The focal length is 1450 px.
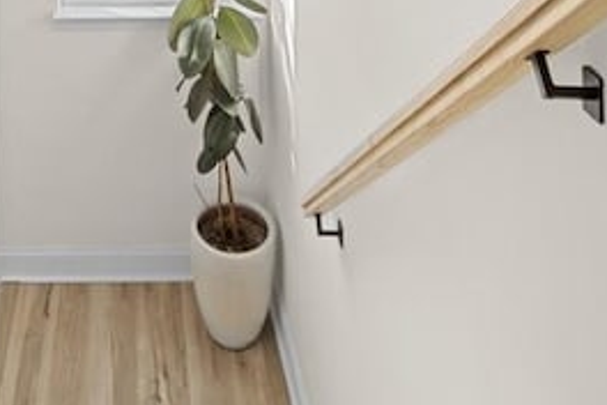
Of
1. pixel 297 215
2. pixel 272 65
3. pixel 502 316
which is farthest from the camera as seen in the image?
pixel 272 65

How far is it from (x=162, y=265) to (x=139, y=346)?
859 millimetres

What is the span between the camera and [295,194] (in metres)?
5.12

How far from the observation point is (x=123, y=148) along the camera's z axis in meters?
6.27

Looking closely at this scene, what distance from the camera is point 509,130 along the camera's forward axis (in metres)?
2.21

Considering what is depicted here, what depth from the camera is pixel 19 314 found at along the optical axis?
5870mm

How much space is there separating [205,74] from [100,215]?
3.55ft

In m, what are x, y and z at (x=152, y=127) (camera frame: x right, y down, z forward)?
(-0.65, -0.32, 6.26)

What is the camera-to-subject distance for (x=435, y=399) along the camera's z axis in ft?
8.90

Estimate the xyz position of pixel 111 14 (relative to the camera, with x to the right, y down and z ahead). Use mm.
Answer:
(-826, -809, 6189)

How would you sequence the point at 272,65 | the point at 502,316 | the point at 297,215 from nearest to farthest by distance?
the point at 502,316 < the point at 297,215 < the point at 272,65

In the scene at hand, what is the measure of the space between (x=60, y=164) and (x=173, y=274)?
2.29ft

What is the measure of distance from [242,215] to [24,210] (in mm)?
1098

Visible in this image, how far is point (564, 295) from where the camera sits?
196 cm

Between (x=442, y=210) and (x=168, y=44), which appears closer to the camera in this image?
(x=442, y=210)

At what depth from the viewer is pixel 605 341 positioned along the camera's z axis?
1.81 m

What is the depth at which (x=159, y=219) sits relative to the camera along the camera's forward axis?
635 centimetres

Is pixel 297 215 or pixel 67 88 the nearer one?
pixel 297 215

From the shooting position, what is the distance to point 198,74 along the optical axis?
5629 mm

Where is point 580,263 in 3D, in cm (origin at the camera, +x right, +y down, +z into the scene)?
(35, 8, 190)

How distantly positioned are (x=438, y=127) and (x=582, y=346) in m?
0.52

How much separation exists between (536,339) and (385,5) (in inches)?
48.7
